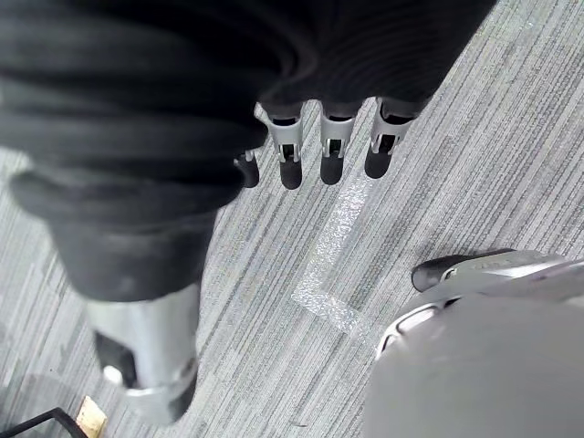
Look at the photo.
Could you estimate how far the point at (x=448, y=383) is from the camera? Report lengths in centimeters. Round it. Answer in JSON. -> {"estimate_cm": 15}
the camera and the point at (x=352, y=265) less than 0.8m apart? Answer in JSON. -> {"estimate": true}
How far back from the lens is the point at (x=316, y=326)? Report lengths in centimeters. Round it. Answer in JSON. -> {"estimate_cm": 60}
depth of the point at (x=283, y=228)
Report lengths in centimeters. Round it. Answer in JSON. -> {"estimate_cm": 64}
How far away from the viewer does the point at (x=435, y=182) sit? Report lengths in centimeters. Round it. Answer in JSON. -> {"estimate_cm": 53}
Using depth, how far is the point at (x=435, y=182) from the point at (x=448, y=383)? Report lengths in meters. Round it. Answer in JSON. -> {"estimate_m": 0.47}
